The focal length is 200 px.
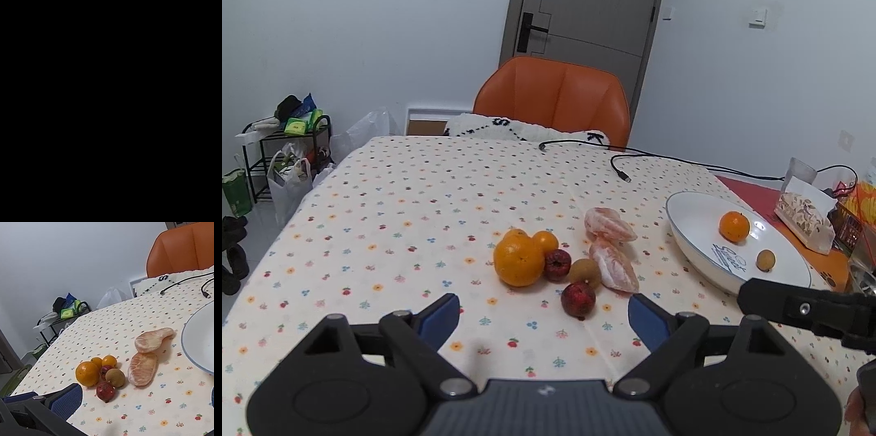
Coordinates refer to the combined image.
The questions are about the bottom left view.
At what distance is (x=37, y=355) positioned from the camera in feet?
7.306

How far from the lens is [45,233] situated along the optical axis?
6.148 ft

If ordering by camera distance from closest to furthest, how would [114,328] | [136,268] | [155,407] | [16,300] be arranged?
[155,407], [114,328], [136,268], [16,300]

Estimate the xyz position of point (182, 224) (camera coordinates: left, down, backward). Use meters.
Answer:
(-0.590, -0.885, -1.443)

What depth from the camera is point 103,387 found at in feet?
0.874

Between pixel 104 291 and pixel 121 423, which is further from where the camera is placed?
pixel 104 291

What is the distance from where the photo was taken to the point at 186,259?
867mm

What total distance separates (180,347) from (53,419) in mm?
261

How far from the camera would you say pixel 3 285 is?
239.2 centimetres

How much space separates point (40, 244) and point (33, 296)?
24.79 inches

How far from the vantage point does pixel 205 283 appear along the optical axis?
460mm

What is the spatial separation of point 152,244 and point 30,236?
130.1 cm

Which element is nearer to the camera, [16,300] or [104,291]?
[104,291]

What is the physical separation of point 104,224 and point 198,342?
1723 mm

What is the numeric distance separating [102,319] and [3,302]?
96.11 inches

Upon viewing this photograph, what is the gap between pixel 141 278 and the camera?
1.814 meters

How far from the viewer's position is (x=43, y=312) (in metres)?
2.387

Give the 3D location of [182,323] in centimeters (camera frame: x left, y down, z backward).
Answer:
(-13.9, -1.0, -35.3)

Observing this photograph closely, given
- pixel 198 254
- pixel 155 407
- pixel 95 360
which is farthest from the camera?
pixel 198 254

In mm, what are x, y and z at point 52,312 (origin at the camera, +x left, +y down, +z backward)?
(600, -178, -2142)

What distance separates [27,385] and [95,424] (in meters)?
0.254

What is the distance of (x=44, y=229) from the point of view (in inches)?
73.04

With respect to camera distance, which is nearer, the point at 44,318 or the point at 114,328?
the point at 114,328
